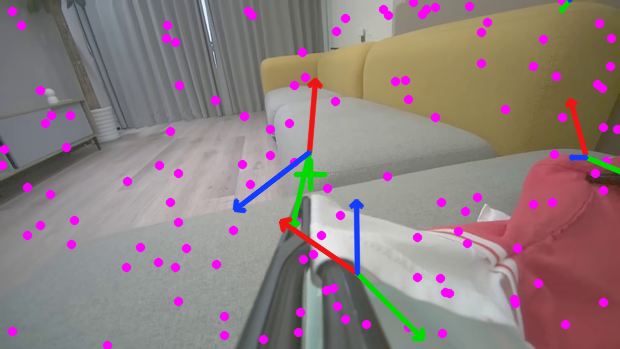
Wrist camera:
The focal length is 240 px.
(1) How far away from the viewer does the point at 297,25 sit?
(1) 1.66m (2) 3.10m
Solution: 2
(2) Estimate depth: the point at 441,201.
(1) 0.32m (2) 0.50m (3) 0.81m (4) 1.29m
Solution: 1
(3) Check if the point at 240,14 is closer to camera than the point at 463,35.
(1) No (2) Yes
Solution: 1
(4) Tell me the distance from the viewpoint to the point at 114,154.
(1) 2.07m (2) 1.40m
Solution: 1
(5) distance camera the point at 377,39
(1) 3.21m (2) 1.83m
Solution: 2
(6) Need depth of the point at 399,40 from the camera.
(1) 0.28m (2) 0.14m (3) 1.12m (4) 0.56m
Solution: 3
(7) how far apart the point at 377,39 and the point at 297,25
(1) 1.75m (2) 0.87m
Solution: 1
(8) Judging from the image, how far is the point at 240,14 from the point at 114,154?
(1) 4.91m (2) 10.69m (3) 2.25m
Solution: 3
